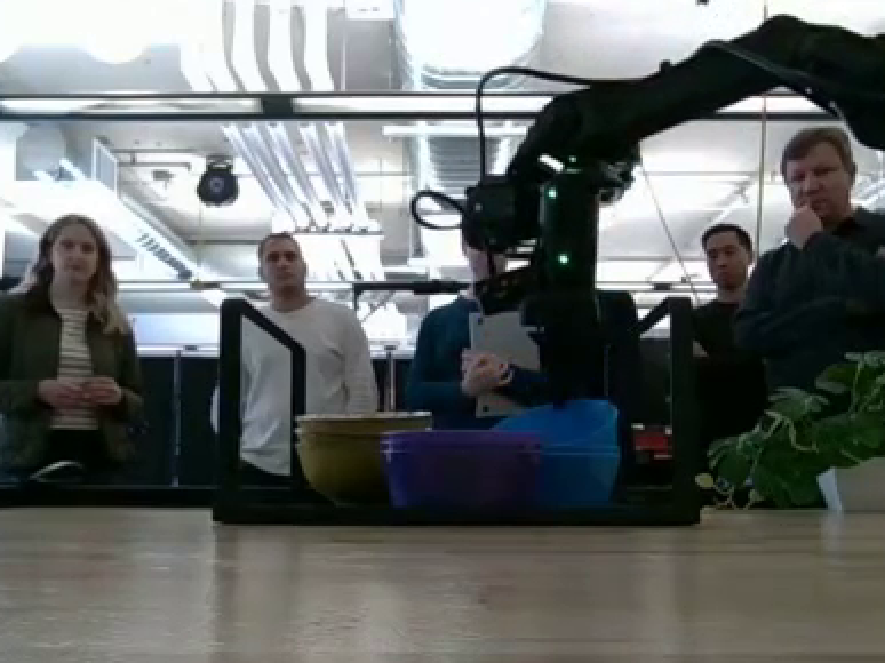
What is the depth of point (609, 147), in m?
0.667
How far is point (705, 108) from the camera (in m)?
0.617
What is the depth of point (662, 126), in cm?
64.5
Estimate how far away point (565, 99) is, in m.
0.669
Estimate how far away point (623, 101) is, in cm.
64.4
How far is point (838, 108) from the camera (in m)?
0.515
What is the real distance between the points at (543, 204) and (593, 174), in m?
0.052
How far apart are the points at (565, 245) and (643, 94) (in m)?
0.139
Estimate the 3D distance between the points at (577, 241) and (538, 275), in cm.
4.6
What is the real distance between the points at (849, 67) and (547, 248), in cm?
26.4
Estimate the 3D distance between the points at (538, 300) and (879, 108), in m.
0.267
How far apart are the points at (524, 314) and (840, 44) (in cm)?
28.8
